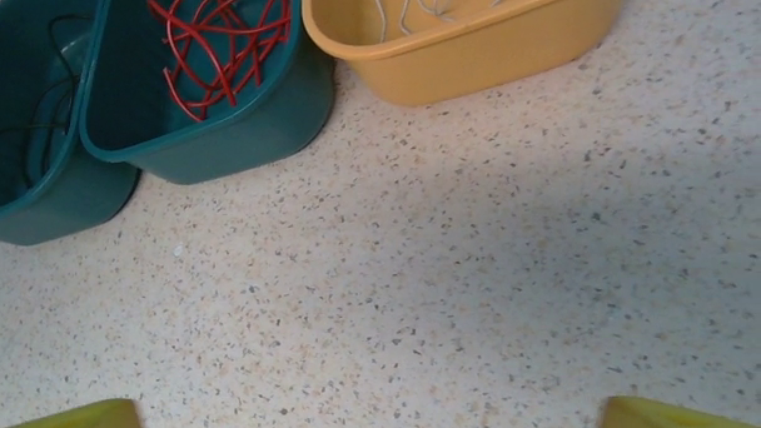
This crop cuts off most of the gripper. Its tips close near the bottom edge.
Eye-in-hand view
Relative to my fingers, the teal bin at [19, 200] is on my left.
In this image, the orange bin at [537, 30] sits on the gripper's right.
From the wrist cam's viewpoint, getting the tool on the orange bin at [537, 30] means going up.
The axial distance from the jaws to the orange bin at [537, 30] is one hundred seventy-one millimetres.
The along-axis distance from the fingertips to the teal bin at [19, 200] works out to two hundred eighteen millimetres.
